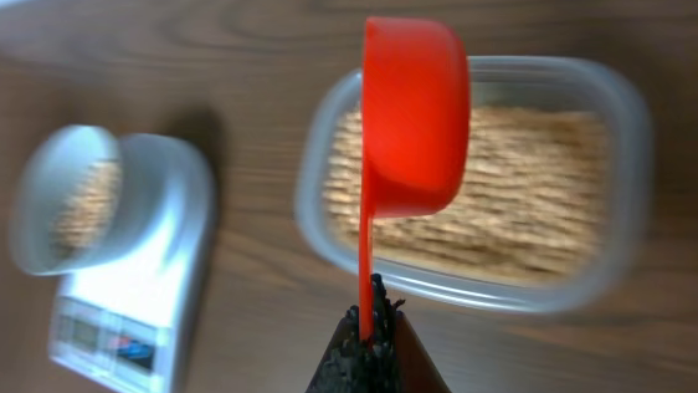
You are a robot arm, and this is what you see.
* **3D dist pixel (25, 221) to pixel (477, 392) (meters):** 0.375
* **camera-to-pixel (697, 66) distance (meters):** 0.220
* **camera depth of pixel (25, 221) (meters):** 0.342
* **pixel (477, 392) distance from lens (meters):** 0.231
